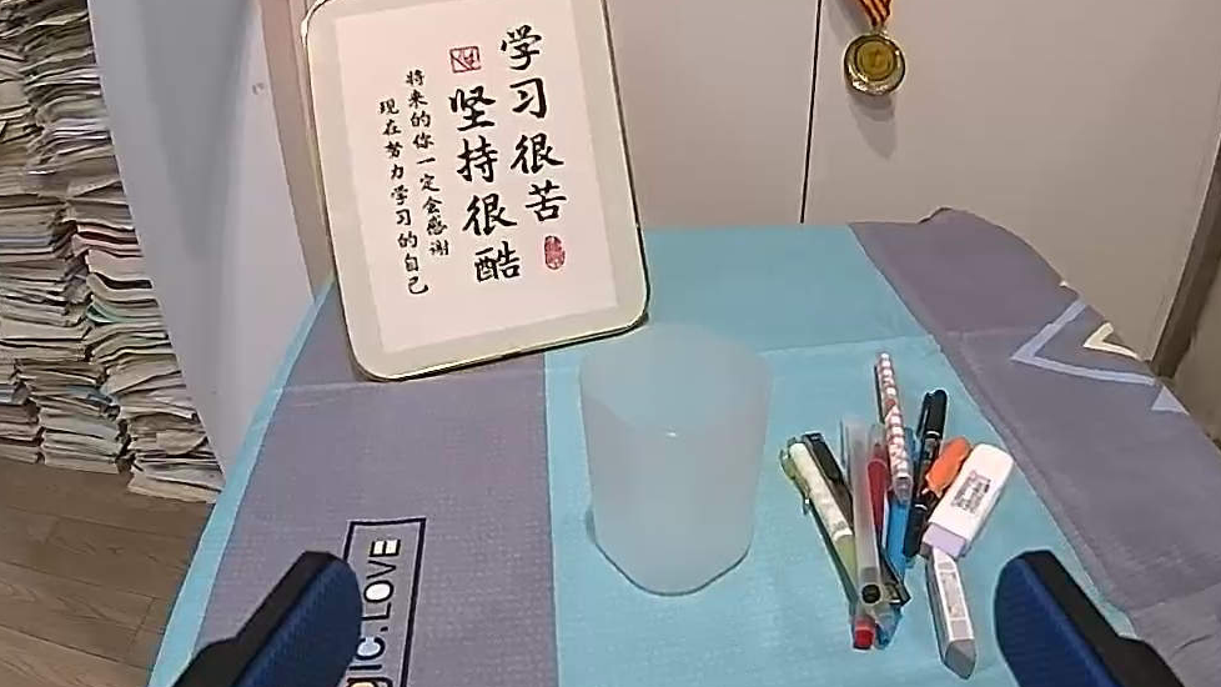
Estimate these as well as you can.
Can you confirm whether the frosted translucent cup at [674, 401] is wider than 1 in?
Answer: Yes
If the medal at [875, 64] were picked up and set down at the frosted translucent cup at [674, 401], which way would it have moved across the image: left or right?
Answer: Left
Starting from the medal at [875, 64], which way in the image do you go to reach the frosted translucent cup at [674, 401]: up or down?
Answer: Down
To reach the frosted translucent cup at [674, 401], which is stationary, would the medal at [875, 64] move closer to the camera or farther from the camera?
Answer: Closer
